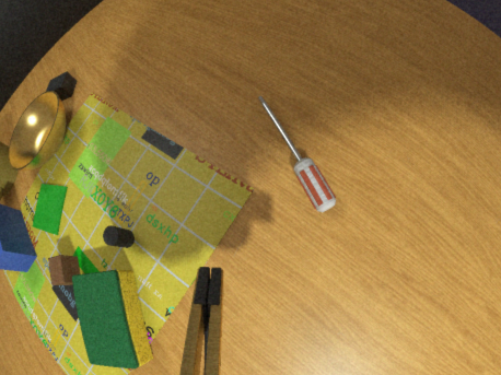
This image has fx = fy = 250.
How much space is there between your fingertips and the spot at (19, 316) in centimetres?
35.9 cm.
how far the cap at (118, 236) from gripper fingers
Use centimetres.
11.6 cm.
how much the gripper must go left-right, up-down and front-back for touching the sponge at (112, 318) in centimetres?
Left: 9.6 cm / down: 7.3 cm / forward: 1.5 cm.
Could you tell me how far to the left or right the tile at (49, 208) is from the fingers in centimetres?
Left: 23.5 cm.
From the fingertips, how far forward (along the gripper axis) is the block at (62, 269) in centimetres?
5.3 cm.
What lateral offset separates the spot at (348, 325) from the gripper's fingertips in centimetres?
Right: 10.9 cm.
